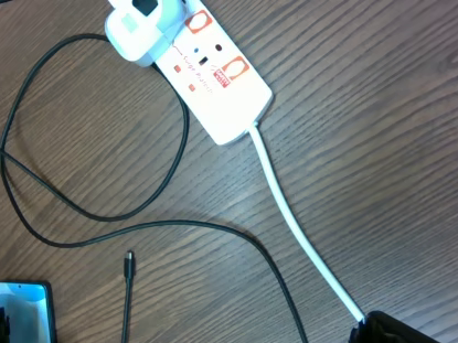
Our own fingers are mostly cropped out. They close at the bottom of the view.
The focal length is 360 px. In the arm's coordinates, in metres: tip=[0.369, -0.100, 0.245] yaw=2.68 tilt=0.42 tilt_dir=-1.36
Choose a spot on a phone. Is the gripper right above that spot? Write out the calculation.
Phone: at (23, 297)
Spot straight below the gripper: (262, 207)
Gap right in the image ~ -0.269 m
Gap up in the image ~ -0.116 m
Image right, in the arm's axes = (cos(yaw), sin(yaw)) = (cos(2.68), sin(2.68)) = (-0.895, 0.445)
Image up, in the arm's axes = (-sin(yaw), cos(yaw)) = (-0.445, -0.895)
Move = gap right * image right + gap up * image up = -0.269 * (-0.895, 0.445) + (-0.116) * (-0.445, -0.895) = (0.292, -0.016) m
New position = tip + move = (0.369, -0.100) + (0.292, -0.016) = (0.661, -0.116) m
Distance to move = sqrt(0.292**2 + (-0.016)**2) = 0.292 m
Lined up (within 0.02 m)? 0.292 >= 0.02, so no
